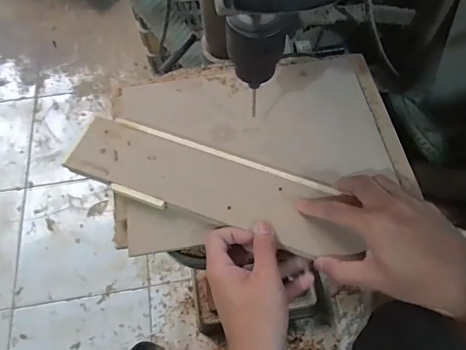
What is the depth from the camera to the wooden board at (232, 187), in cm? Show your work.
Edge pixels: (66, 158), (364, 250)
Real span across the view ≈ 31.2 cm
Span in the image = √((364 - 66)² + (250 - 158)²) = 312 px
Focal length ≈ 400 px
Distance from the camera = focal length × real span / span in the image = 400 × 31.2 / 312 = 40.0 cm
